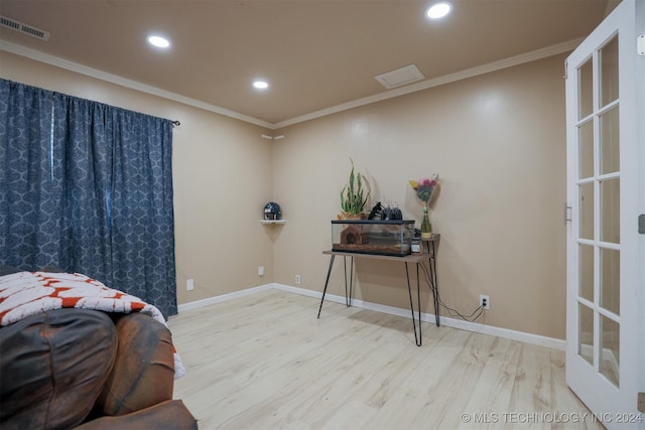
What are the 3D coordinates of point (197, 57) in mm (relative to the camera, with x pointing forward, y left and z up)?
(2459, 1032, 1293)

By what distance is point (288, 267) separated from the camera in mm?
4129

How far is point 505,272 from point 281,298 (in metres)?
2.49

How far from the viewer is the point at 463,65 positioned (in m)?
2.62

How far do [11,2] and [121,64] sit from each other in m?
0.75

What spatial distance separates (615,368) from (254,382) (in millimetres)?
1938

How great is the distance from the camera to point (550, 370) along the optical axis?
2006mm

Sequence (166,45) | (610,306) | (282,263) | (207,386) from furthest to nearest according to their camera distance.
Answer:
(282,263)
(166,45)
(207,386)
(610,306)

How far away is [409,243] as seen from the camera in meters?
2.74

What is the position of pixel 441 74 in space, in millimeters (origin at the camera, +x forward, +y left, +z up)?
(2768, -1105, 1306)

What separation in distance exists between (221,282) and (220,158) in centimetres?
151

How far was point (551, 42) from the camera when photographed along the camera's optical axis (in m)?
2.27

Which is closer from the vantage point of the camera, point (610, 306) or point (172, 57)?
point (610, 306)

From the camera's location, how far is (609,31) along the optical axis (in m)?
1.50

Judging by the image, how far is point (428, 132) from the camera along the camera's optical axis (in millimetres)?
2949

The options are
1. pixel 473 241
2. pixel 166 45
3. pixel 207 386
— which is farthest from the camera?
pixel 473 241

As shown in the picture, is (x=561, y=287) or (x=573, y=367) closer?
(x=573, y=367)

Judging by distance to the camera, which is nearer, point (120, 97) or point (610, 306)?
point (610, 306)

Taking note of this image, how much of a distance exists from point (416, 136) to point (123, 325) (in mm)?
2898

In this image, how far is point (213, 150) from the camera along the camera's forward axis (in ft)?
11.7

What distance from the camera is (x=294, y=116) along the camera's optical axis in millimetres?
3938

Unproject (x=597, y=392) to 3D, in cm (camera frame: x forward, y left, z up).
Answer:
(154, -141, -91)

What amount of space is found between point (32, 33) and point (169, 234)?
184cm
